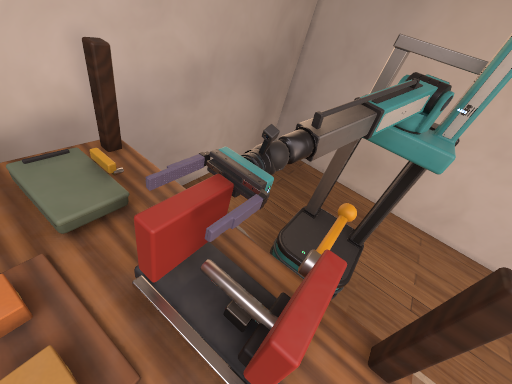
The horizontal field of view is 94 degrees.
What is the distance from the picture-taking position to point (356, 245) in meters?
1.54

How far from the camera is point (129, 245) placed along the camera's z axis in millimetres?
550

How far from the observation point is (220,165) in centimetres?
47.0

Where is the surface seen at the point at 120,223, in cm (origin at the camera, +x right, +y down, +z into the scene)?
(-33.7, 7.8, 58.8)

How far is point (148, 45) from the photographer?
113.5cm

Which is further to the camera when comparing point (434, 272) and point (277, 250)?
point (434, 272)

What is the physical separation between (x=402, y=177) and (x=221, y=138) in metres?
1.39

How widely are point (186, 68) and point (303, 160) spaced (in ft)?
5.74

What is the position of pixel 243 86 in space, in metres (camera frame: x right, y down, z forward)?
(-0.100, -0.846, 1.897)

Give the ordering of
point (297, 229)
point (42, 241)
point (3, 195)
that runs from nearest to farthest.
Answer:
point (42, 241), point (3, 195), point (297, 229)

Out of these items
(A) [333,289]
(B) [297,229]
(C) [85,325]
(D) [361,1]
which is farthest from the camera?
(D) [361,1]

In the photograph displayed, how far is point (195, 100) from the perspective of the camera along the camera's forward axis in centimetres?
156.8

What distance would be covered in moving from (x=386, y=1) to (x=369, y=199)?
171.2 centimetres

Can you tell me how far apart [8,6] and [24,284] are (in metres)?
0.88

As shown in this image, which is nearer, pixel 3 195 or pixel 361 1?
pixel 3 195

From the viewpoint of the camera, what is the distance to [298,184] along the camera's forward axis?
2.41m

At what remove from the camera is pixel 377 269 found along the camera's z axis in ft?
5.92

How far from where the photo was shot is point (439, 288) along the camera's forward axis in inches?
71.51

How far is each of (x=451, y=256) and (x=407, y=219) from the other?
461 mm

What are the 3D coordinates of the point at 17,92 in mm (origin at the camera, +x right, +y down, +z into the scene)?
(-865, -361, 858)

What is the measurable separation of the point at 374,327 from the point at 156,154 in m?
1.75

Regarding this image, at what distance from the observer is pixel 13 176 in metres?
0.56

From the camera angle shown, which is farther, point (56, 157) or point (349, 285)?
point (349, 285)
